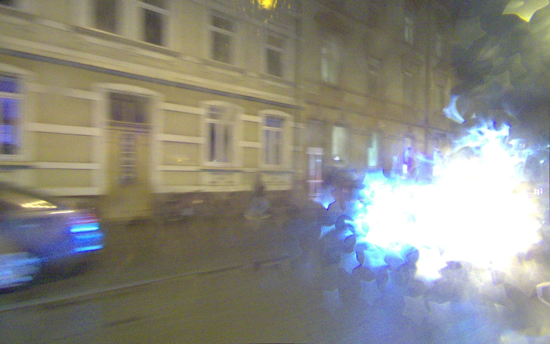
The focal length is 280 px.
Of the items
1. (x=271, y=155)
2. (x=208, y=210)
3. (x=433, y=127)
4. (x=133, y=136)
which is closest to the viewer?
(x=133, y=136)

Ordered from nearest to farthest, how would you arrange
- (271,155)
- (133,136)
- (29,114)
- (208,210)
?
(29,114) < (133,136) < (208,210) < (271,155)

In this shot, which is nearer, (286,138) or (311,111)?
(286,138)

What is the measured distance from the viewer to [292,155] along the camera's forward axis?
1208cm

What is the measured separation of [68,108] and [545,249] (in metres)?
11.8

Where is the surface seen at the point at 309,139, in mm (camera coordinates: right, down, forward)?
(1627, -1669, 14182)

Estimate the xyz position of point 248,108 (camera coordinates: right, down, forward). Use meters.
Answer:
(-1.09, -2.42, 10.86)

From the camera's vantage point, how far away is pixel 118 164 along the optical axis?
8.53 meters

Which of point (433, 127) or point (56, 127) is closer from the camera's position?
point (56, 127)

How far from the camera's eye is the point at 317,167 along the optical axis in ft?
43.8

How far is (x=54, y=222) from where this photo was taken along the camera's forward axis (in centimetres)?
405

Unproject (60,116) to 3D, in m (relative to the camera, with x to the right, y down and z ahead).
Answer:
(-5.78, -1.46, 7.51)

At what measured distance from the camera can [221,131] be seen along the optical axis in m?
11.7

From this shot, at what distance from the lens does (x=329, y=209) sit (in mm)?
8386

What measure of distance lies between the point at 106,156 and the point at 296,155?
7047 mm

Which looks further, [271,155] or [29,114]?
[271,155]

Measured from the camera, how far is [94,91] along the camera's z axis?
26.0 ft

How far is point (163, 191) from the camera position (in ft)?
29.6

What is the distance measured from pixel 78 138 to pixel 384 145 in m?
14.1

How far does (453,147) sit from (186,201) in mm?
72735

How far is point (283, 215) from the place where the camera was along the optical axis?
10.2m

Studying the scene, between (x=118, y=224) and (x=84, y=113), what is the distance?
309 centimetres

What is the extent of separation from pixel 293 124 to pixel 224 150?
3.15m
